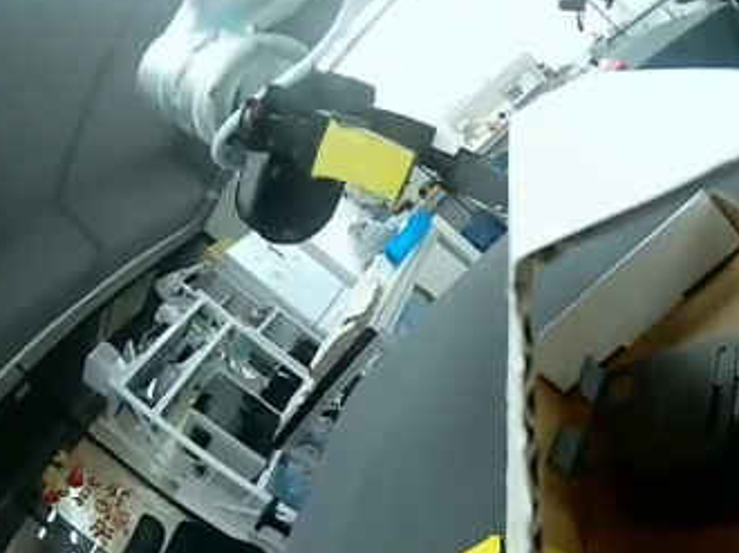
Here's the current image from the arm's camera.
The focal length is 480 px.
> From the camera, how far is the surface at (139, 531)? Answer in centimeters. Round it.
Approx. 166 centimeters
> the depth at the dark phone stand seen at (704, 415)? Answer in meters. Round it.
Approx. 0.13 meters
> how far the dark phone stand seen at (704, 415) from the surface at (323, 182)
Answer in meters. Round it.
Approx. 0.25 meters
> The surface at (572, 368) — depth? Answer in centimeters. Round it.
Approx. 22 centimeters
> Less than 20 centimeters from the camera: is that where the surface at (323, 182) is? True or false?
False
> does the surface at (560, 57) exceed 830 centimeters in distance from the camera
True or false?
False
